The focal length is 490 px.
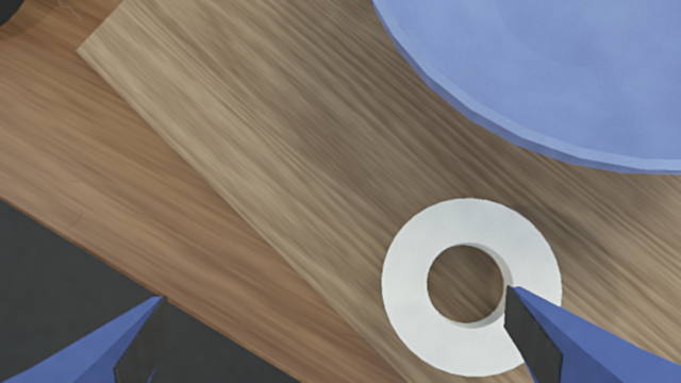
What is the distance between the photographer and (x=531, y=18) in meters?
0.213

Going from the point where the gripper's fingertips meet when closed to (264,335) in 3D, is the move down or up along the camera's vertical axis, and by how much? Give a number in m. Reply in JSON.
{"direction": "down", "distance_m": 0.026}

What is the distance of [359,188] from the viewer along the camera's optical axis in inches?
8.47

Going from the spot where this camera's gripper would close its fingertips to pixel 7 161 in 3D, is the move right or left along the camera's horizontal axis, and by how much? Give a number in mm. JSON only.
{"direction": "left", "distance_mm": 164}

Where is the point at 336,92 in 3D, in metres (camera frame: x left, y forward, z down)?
(0.002, 0.224, -0.045)

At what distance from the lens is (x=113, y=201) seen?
0.761 ft

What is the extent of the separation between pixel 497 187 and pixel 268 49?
12.2 centimetres

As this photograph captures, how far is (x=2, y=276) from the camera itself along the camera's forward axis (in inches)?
47.77

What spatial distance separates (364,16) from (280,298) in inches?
5.28

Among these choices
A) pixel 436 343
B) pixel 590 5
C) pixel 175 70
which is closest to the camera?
pixel 436 343

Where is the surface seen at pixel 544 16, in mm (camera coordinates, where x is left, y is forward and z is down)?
(-88, 212, -76)

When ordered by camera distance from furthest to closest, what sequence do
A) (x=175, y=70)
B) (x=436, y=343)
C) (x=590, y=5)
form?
(x=175, y=70)
(x=590, y=5)
(x=436, y=343)

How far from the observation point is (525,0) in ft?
0.703

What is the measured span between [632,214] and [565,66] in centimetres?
6.7

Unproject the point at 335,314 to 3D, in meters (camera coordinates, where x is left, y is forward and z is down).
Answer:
(0.002, 0.209, 0.053)

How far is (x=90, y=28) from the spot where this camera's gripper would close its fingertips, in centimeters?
20.0

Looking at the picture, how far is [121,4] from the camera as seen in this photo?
0.247m

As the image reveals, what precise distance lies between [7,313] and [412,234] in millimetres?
1340

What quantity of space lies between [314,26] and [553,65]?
0.354 ft

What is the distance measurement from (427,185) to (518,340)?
3.40 inches

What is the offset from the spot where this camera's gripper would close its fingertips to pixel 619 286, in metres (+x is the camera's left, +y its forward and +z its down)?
(-0.112, 0.046, 0.001)

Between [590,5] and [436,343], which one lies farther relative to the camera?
[590,5]

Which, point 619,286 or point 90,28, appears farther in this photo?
point 90,28

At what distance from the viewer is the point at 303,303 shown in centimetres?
21.2

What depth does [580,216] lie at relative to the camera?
20.1 centimetres

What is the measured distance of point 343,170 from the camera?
0.713 ft
